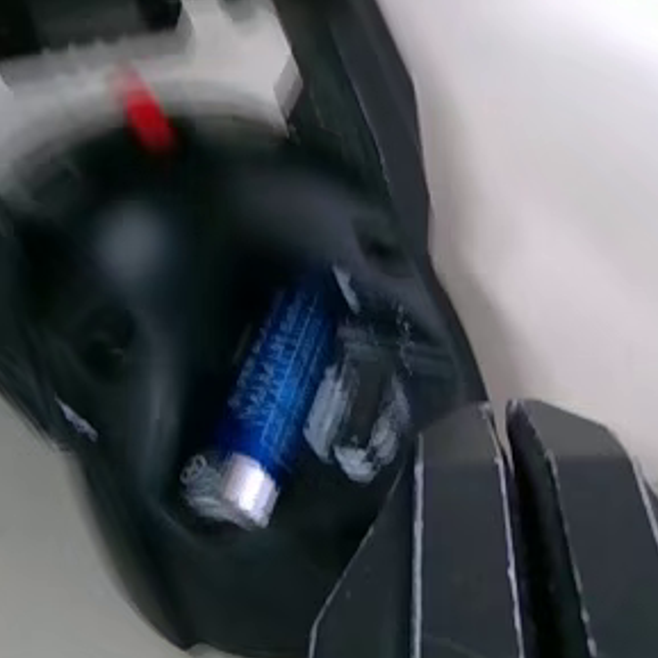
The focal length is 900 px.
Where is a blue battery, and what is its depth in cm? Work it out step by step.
Position in the image: (260, 429)
Edges: (229, 518), (317, 276)
Size in pixels = sqrt((317 - 229)^2 + (518 - 276)^2) = 258 px
Physical size: about 3.8 cm
Depth = focal length * physical size / size in pixels = 900 * 3.8 / 258 = 13.3 cm
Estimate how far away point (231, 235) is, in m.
0.136
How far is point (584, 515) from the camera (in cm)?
7.0
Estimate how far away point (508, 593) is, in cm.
6.4
